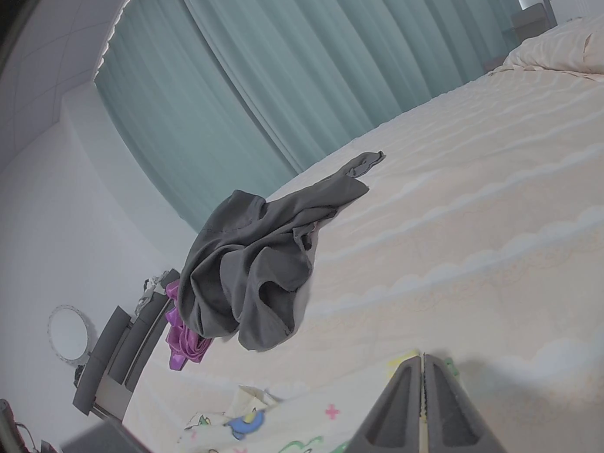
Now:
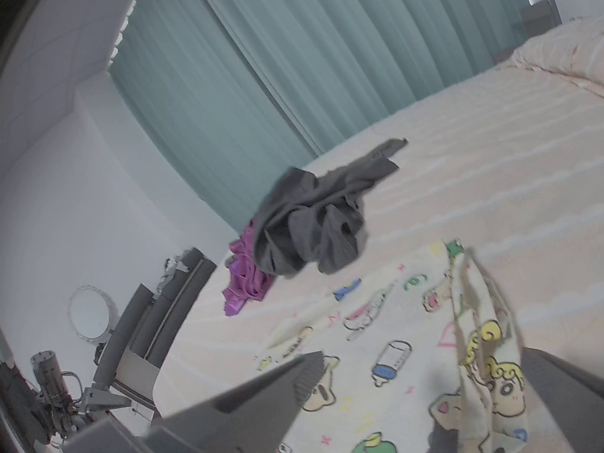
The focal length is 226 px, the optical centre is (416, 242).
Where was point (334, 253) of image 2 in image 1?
[260, 325]
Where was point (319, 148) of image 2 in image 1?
[299, 165]
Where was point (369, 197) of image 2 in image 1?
[325, 232]
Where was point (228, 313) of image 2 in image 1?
[173, 367]
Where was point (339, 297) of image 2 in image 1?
[238, 435]
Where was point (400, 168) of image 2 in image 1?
[370, 190]
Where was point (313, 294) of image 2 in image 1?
[236, 382]
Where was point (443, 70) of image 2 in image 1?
[431, 82]
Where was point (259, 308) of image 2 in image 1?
[195, 373]
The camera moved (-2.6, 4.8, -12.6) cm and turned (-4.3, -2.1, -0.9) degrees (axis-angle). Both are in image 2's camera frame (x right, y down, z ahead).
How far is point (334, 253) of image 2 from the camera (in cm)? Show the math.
Same point in image 1: (260, 325)
Lens distortion: too large to triangulate
Depth ≈ 32.2 cm
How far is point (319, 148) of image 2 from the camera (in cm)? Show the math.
Same point in image 1: (299, 165)
Lens distortion: too large to triangulate
Depth ≈ 155.1 cm
